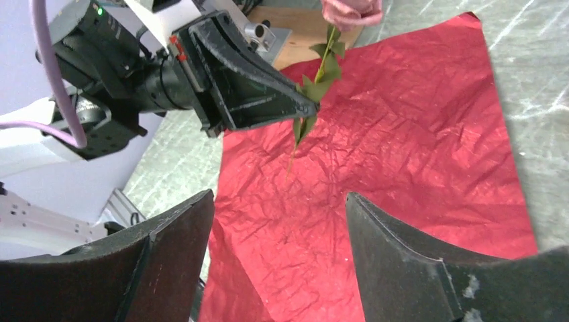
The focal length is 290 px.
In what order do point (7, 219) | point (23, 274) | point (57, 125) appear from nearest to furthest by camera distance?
point (23, 274) → point (57, 125) → point (7, 219)

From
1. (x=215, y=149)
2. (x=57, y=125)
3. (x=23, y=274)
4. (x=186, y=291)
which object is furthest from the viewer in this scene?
(x=215, y=149)

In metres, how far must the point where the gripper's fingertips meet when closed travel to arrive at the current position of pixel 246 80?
0.15

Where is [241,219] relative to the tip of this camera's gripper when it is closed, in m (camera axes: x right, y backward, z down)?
(-0.089, -0.429, 0.099)

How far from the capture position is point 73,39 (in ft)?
0.77

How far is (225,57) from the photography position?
0.24 m

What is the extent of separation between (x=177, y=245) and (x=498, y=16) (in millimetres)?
579

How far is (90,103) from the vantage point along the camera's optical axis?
297mm

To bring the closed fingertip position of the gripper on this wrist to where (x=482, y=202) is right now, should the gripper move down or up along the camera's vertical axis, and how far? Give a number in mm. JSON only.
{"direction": "down", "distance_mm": 38}

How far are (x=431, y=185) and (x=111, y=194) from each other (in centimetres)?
87.1

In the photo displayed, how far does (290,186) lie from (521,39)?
430 millimetres

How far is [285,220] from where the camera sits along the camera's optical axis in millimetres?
529

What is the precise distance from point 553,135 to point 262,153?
1.542 ft

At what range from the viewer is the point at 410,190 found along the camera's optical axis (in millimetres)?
436

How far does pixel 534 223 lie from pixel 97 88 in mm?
510

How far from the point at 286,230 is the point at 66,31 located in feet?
1.34

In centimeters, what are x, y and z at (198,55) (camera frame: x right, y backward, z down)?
(-7.5, -24.1, -8.7)

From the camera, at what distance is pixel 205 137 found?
2.419 ft

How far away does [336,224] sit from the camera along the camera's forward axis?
1.568 ft

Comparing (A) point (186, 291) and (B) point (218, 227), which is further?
(B) point (218, 227)

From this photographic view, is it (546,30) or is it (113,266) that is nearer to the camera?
(113,266)

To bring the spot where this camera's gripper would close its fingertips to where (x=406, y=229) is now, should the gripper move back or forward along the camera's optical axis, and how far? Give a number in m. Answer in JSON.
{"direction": "back", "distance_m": 0.058}

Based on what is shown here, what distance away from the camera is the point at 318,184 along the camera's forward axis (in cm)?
52.2

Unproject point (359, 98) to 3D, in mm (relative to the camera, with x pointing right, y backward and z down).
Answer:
(129, -539, -112)

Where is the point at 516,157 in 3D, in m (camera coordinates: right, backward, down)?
(0.302, -0.383, -0.003)

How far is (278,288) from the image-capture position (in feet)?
1.56

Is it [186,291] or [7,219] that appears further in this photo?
[7,219]
